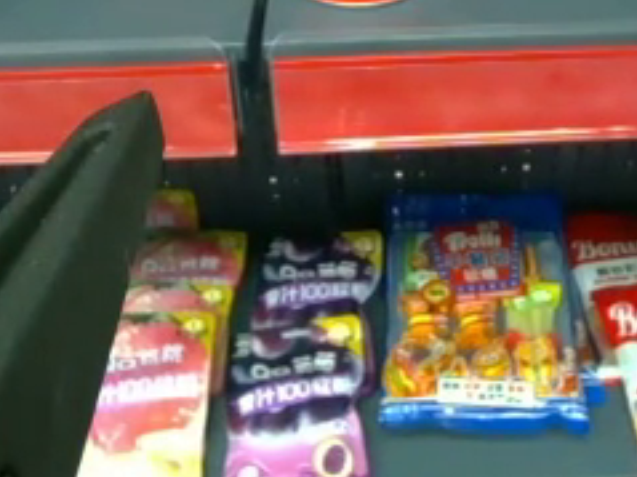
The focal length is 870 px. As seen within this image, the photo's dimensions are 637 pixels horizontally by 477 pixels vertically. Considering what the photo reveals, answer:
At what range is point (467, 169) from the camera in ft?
2.617

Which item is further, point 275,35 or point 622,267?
point 622,267

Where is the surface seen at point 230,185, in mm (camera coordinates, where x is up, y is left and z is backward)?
(49, 75, -812)

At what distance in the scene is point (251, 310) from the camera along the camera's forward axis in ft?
2.485

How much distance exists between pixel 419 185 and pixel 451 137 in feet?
1.459

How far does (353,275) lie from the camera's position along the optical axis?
2.497 ft

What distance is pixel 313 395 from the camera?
688mm

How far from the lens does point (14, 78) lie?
36.8 cm

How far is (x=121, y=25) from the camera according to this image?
37.5 cm

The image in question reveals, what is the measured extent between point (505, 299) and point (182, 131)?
0.418 metres

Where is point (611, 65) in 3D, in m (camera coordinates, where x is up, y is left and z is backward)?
(0.072, -0.123, -0.347)

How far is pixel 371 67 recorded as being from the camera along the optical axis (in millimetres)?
352

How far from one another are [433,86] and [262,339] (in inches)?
16.44

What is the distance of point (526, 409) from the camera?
652 mm

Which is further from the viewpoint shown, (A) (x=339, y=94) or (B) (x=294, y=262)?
(B) (x=294, y=262)

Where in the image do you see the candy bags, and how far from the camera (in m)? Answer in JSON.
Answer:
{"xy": [467, 326], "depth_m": 0.700}

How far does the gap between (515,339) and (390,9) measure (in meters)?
0.388

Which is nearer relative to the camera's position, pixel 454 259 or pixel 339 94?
pixel 339 94
